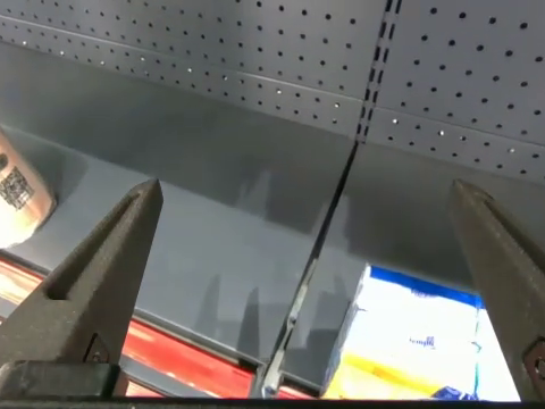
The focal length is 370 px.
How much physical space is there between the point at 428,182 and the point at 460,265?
10.3cm

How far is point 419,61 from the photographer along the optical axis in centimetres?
38.1

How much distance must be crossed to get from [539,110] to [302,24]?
26.0 cm

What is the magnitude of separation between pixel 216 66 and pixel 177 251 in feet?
0.828

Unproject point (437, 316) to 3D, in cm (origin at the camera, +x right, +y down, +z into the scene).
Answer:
(7.4, 5.0, 16.5)

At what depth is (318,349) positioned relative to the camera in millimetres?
310

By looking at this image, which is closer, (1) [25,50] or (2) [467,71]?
(2) [467,71]

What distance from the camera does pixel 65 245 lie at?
0.360m

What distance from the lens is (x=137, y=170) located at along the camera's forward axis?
0.420 m

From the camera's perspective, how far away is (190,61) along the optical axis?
48.9cm

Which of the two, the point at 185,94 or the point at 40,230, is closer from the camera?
the point at 40,230

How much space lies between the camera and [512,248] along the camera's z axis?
9.2cm

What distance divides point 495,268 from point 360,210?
11.57 inches

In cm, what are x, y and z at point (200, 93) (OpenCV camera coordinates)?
(-9.9, -15.2, 50.9)

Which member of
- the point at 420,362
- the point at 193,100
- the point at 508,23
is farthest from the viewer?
the point at 193,100

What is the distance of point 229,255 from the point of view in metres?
0.361

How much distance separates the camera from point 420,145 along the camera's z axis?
1.438 feet

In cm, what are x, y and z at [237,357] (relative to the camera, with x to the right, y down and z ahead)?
(-2.8, 12.6, 30.5)

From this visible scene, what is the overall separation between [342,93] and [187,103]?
205 millimetres

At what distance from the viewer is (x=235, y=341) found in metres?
0.313

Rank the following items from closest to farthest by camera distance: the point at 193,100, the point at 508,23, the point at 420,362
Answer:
the point at 420,362 → the point at 508,23 → the point at 193,100

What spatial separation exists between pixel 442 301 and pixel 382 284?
1.08 inches

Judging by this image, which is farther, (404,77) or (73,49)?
(73,49)
